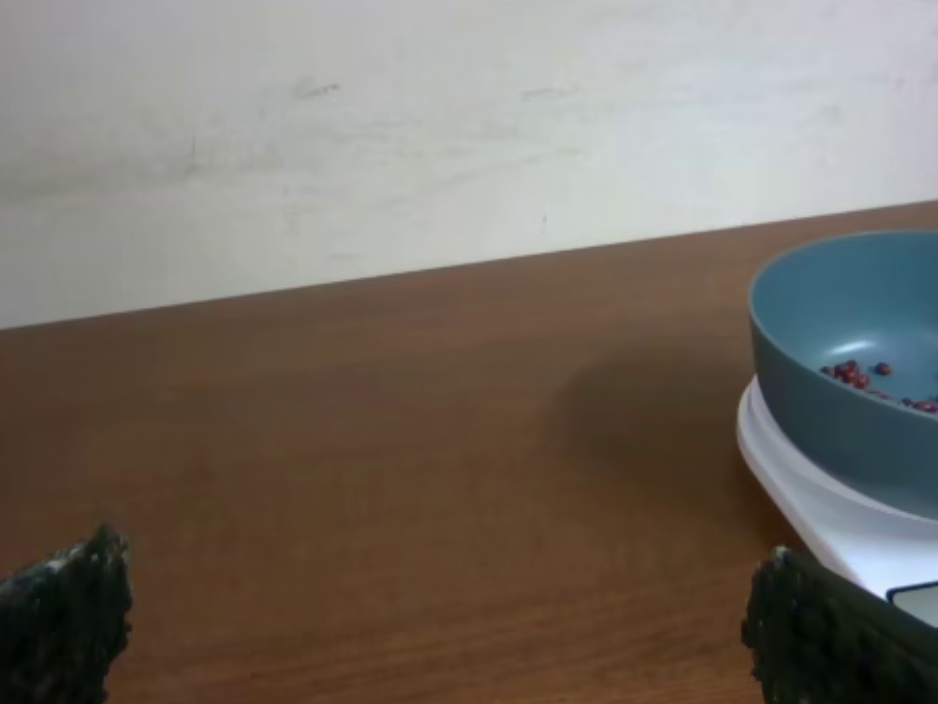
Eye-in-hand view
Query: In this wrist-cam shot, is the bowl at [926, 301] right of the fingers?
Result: Yes
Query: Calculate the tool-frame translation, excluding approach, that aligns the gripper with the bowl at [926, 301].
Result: Go 0.247 m right and 0.060 m down.
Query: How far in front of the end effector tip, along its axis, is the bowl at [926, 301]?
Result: Still 0.250 m.
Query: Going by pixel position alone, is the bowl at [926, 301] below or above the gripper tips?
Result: In the image, the bowl at [926, 301] is above the gripper tips.
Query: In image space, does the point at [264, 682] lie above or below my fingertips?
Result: The point at [264, 682] appears below the fingertips in the image.
